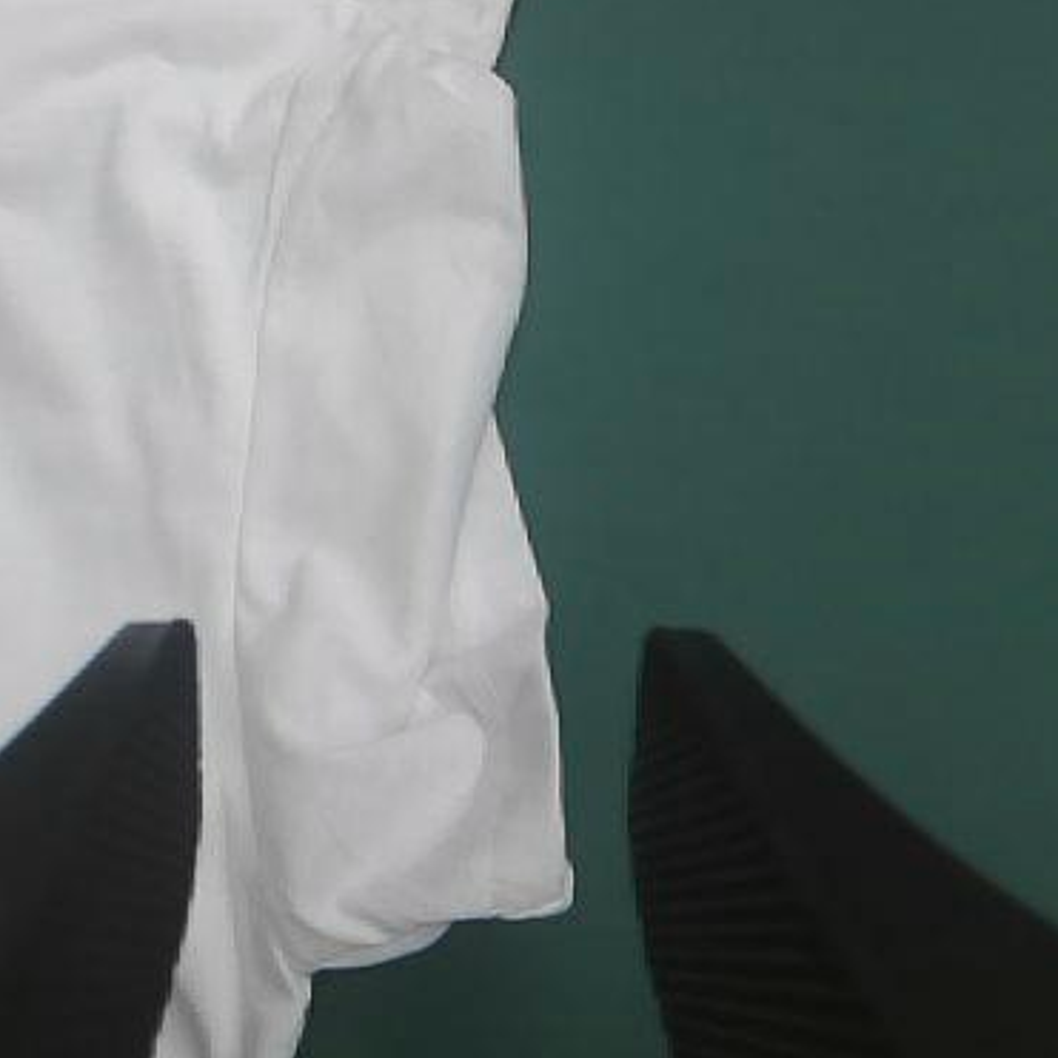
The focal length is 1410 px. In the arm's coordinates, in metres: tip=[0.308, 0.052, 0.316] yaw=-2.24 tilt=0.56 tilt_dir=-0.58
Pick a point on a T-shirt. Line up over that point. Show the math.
T-shirt: at (9, 201)
Spot straight below the gripper: (450, 663)
Offset right in the image ≈ -0.117 m
Offset up in the image ≈ 0.116 m
Image right, in the arm's axes = (cos(yaw), sin(yaw)) = (cos(-2.24), sin(-2.24)) = (-0.620, -0.784)
Image up, in the arm's axes = (-sin(yaw), cos(yaw)) = (0.784, -0.620)
Move = offset right × image right + offset up × image up = -0.117 × (-0.620, -0.784) + 0.116 × (0.784, -0.620) = (0.163, 0.020) m
Goal = tip + move = (0.308, 0.052) + (0.163, 0.020) = (0.471, 0.072) m
Length of the move = √(0.163² + 0.020²) = 0.164 m
Lined up before the move (within 0.02 m)? 0.164 ≥ 0.02, so no
